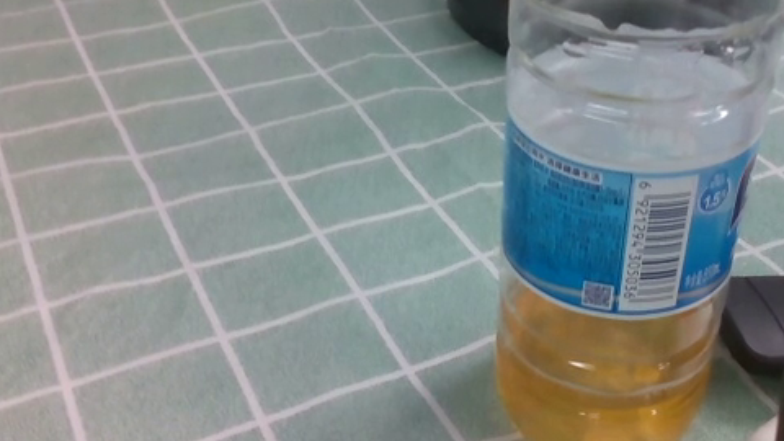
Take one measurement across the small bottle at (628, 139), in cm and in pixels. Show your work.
Actual span ~ 5.8 cm
Edge pixels: (506, 135), (756, 144)
Span in pixels = sqrt((756 - 506)**2 + (144 - 135)**2) = 250 px
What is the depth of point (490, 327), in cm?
32.7
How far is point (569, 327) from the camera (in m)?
0.25
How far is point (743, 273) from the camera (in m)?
0.35
